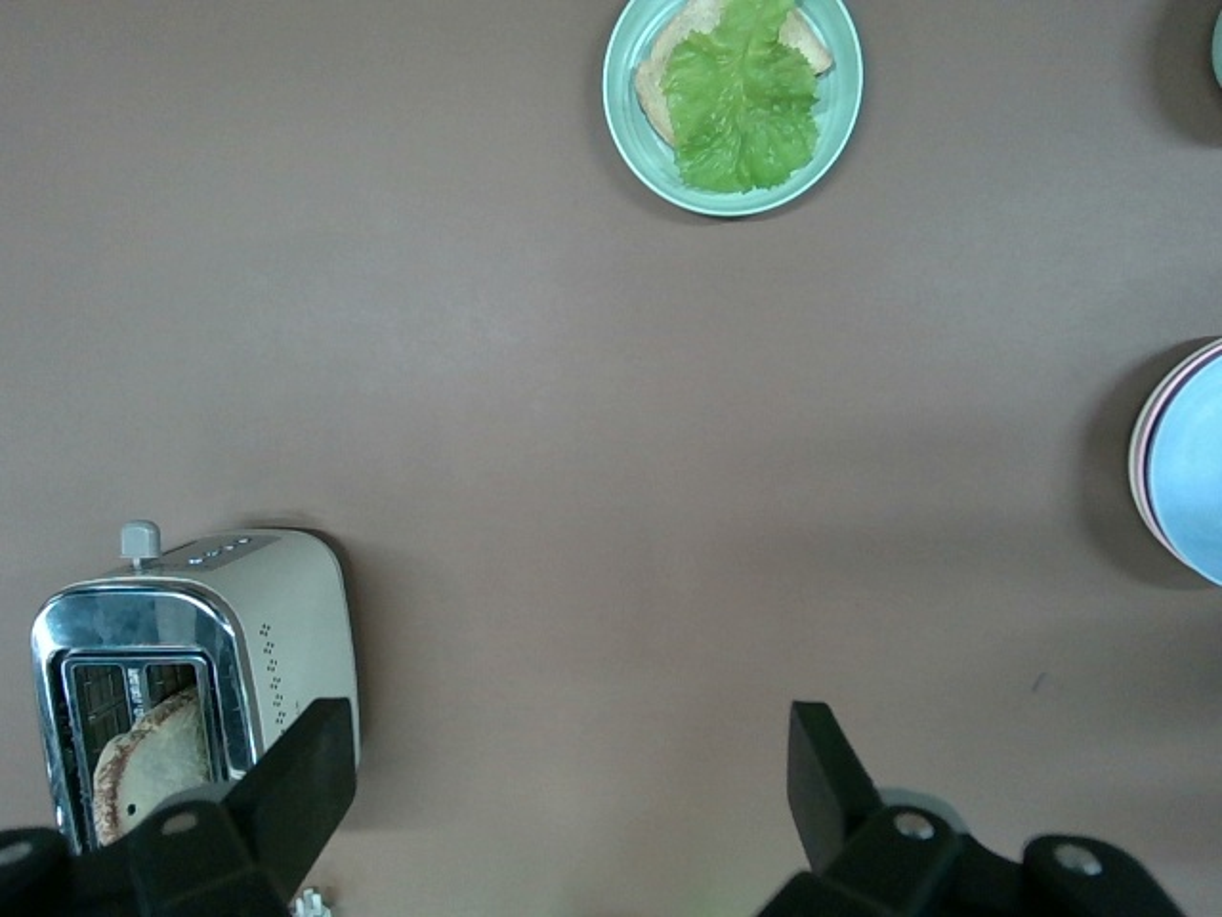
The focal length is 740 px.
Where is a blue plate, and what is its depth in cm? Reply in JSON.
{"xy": [1186, 449], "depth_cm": 57.0}
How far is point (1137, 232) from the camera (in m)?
0.583
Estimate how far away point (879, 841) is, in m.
0.101
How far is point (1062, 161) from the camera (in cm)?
57.9
